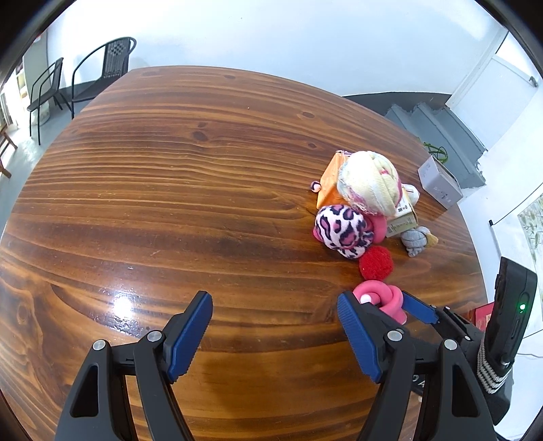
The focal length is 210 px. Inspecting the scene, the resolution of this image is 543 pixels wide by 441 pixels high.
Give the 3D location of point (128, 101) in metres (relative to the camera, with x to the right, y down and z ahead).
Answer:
(-0.286, -0.267, 0.265)

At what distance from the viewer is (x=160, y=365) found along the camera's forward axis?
0.060 meters

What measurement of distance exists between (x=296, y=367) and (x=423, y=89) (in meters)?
2.164

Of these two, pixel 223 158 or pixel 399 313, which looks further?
pixel 223 158

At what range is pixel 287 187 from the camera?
0.831ft

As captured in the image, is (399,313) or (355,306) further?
(399,313)

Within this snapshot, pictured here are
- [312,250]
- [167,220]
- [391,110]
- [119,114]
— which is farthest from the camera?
[391,110]

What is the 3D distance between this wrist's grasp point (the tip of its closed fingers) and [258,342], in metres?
0.066

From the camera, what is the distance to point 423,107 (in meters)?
1.254

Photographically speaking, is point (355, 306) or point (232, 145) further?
point (232, 145)

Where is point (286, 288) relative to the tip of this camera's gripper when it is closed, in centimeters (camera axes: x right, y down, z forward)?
(1.2, 1.3, 6.3)

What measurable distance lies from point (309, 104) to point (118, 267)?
1.539ft

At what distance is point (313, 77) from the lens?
4.308 ft

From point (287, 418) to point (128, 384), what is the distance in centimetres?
14.3

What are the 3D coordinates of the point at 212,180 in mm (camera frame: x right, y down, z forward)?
(-73, -68, 229)

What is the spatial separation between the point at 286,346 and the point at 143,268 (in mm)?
148

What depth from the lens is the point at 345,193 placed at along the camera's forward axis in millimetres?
177

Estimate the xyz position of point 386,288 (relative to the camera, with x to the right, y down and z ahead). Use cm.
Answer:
(11.7, 5.3, 19.4)

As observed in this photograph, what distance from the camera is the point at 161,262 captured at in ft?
0.563

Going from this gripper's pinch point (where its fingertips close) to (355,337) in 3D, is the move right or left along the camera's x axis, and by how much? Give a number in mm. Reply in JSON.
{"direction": "right", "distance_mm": 38}

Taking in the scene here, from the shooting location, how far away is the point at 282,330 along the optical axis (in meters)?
0.174

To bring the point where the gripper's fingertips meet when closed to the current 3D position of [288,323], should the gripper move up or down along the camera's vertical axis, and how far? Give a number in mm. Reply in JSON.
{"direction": "down", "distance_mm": 42}

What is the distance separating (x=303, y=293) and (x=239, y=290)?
6.2cm

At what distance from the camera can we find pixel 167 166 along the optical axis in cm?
22.1

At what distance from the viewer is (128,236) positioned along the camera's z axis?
0.562 ft

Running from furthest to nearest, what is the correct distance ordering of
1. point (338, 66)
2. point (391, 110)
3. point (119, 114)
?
point (391, 110), point (338, 66), point (119, 114)

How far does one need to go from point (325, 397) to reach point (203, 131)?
0.360 meters
